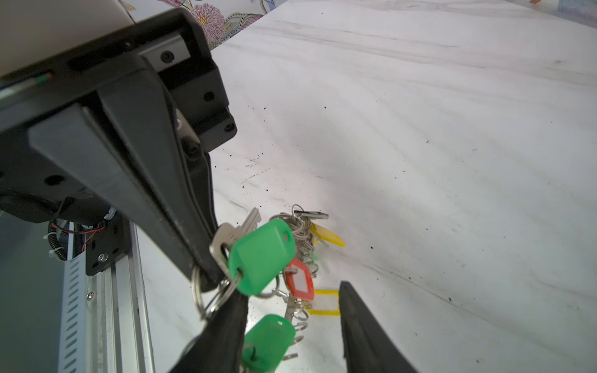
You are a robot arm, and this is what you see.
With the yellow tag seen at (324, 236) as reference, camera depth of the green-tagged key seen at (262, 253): closer.
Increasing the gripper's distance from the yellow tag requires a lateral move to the left.
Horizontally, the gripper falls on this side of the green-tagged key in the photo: right
